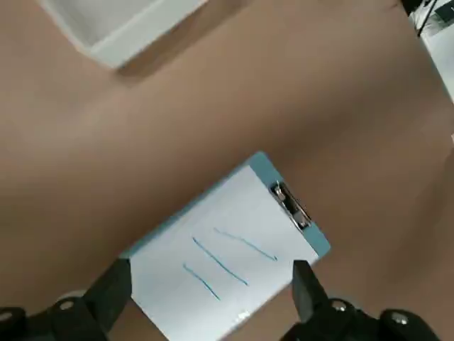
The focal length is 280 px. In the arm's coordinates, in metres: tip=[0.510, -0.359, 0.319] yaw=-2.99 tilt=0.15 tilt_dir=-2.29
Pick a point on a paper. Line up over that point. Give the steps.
Paper: pixel (220, 263)
Where the gripper would land: (204, 199)
Offset right in the picture ≈ 0.027 m
Offset up in the picture ≈ -0.112 m
Picture right, in the arm's axes = (cos(yaw), sin(yaw)) = (cos(-2.99), sin(-2.99)) = (-0.989, -0.151)
Picture up, in the arm's axes = (-sin(yaw), cos(yaw)) = (0.151, -0.989)
Move = offset right * picture right + offset up * picture up = 0.027 * (-0.989, -0.151) + (-0.112) * (0.151, -0.989) = (-0.044, 0.107) m
Goal = tip + move = (0.510, -0.359) + (-0.044, 0.107) = (0.466, -0.252) m
Distance to move = sqrt((-0.044)^2 + 0.107^2) = 0.116 m
Lined up before the move (within 0.02 m)? 0.116 >= 0.02, so no
